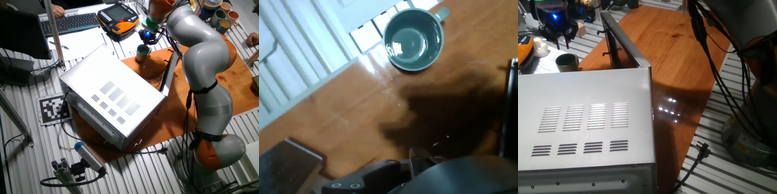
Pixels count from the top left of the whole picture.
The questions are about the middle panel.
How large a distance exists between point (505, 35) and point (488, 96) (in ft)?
0.355

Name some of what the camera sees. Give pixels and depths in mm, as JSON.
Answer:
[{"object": "empty bowl", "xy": [413, 39], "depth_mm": 429}]

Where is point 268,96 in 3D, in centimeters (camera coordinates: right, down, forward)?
(-22.1, -0.2, 44.4)

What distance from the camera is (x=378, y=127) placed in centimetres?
44.6

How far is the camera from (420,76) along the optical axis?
0.439m

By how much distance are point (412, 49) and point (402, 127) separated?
14.1cm

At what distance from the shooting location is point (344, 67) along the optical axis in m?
0.439

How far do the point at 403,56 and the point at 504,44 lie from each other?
6.86 inches

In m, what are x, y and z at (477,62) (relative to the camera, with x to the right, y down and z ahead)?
(0.155, -0.060, 0.436)

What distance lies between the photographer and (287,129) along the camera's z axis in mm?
448

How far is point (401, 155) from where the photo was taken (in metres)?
0.449

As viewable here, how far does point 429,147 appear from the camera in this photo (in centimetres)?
44.7

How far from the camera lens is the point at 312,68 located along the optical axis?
44.0cm

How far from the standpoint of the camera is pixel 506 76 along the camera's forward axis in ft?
1.435

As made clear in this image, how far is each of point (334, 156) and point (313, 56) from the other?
7.35 inches
